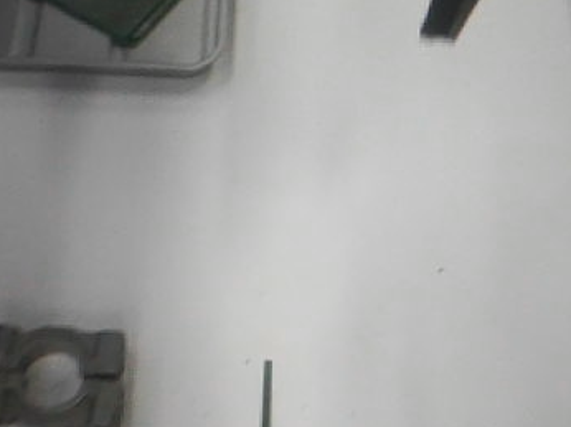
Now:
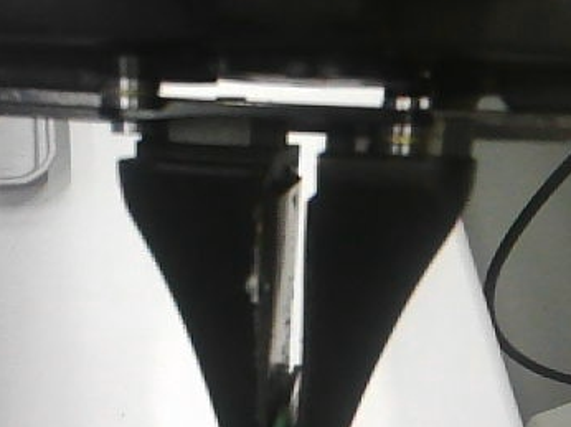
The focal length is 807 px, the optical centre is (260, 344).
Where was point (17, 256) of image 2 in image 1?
[179, 139]
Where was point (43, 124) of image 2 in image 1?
[212, 20]
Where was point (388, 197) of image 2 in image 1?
moved
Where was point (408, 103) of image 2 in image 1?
moved
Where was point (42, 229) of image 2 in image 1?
[204, 118]
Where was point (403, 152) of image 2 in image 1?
moved
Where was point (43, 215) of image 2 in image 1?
[207, 104]
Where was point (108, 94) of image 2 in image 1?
moved
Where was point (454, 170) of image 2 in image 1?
moved
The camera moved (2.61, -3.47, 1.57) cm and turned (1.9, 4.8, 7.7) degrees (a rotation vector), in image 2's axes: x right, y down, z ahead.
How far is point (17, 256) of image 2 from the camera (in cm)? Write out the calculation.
Same point in image 1: (179, 139)
Lens distortion: small
Corrected for the turn = (179, 139) rotated by (-1.9, -4.8, -7.7) degrees = (86, 182)
Shift in y = 182 - 256 = -74 px
Pixels from centre = 182 - 344 = -162 px
Depth = (focal length * move down - pixels from centre * move ahead) / shift = (807 * (-3.47) - (-162) * 1.57) / (-74) = (-2800.29 - (-254.34)) / (-74) = -2545.95 / (-74) = 34.4 cm
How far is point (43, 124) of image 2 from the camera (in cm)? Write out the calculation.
Same point in image 1: (212, 20)
Lens distortion: small
Corrected for the turn = (212, 20) rotated by (-1.9, -4.8, -7.7) degrees = (104, 61)
Shift in y = 61 - 124 = -63 px
Pixels from centre = 61 - 344 = -283 px
Depth = (focal length * move down - pixels from centre * move ahead) / shift = (807 * (-3.47) - (-283) * 1.57) / (-63) = (-2800.29 - (-444.31)) / (-63) = -2355.98 / (-63) = 37.4 cm
